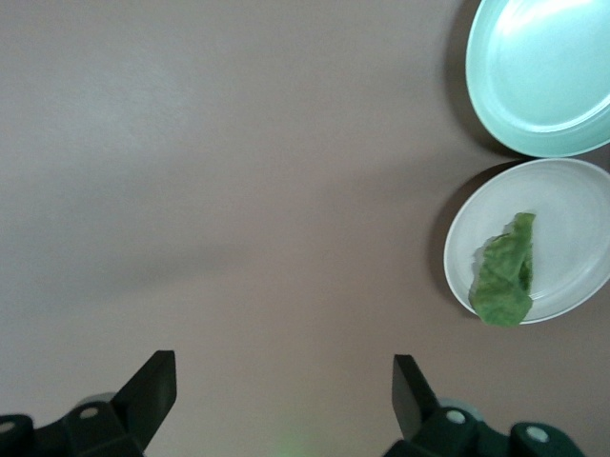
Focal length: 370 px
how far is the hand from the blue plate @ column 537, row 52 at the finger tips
371 millimetres.
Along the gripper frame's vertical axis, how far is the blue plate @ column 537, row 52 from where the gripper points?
Up 215 millimetres.
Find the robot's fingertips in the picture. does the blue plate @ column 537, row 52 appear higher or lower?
Higher.
